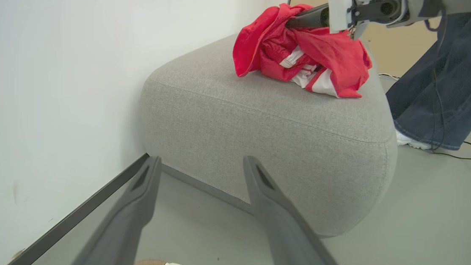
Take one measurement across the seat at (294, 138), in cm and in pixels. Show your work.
True size ≈ 51.6 cm
Edge pixels: (138, 107), (396, 159)
Size in the image = √((396 - 138)² + (159 - 107)²) = 263 px
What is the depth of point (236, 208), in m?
0.580
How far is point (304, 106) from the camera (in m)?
0.352
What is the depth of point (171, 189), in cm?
62.1
